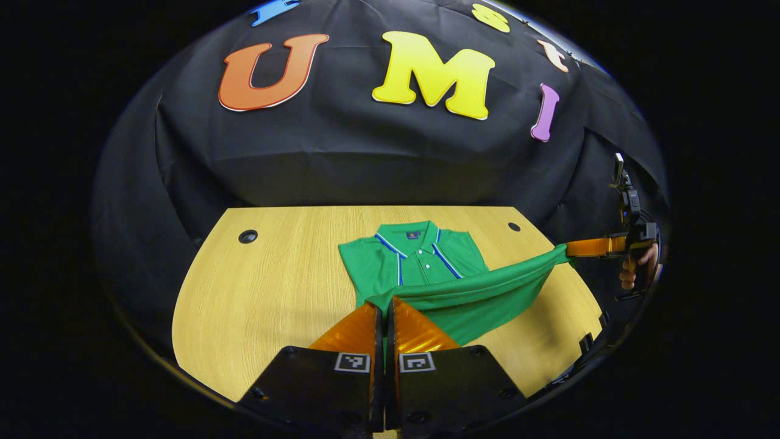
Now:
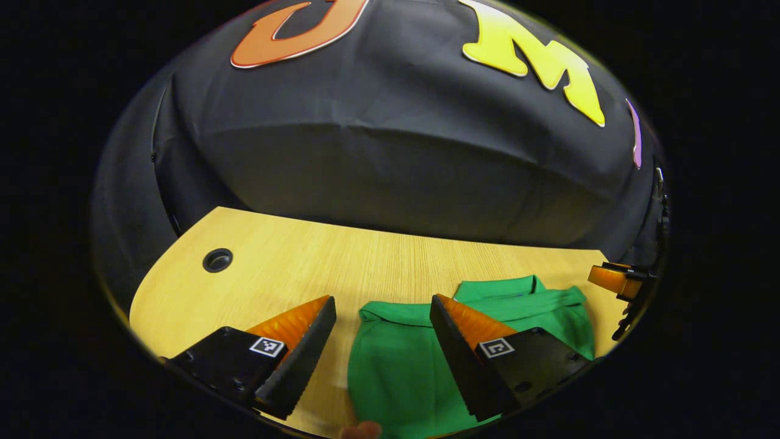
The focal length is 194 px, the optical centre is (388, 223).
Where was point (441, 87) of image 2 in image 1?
[358, 125]
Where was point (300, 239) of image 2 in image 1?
[293, 216]
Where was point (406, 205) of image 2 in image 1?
[348, 190]
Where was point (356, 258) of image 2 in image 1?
[326, 220]
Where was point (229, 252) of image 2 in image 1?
[253, 231]
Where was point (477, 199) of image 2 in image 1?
[387, 181]
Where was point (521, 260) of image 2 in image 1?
[425, 213]
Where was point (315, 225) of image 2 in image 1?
[300, 208]
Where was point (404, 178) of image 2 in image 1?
[344, 176]
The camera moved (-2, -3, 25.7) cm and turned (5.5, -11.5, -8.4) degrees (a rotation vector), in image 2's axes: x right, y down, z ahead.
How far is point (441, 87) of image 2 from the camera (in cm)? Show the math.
In image 1: (358, 125)
Lens distortion: too large to triangulate
Depth ≈ 19.1 cm
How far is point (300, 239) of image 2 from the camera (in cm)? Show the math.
In image 1: (293, 216)
Lens distortion: too large to triangulate
Depth ≈ 27.5 cm
